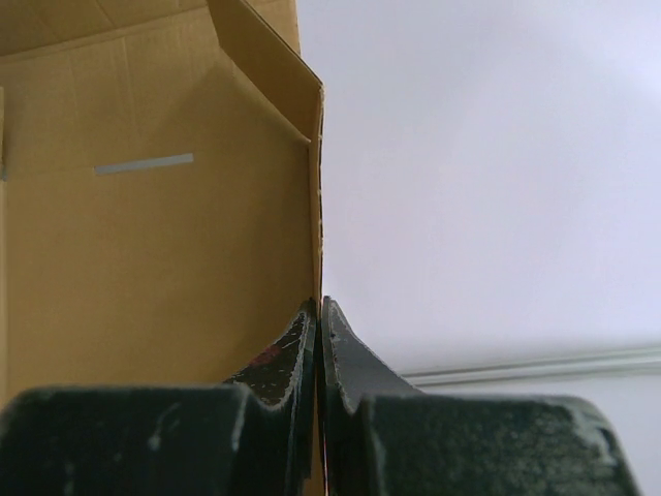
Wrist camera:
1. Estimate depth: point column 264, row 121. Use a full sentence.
The camera sees point column 264, row 121 at a depth of 20.5 centimeters.
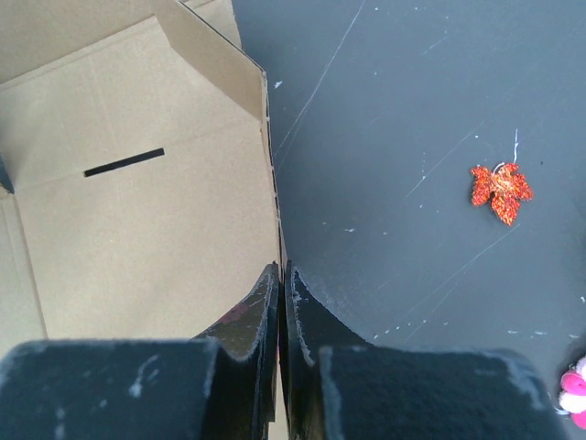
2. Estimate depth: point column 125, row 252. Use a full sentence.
The camera sees point column 125, row 252 at a depth of 23.0 centimeters.
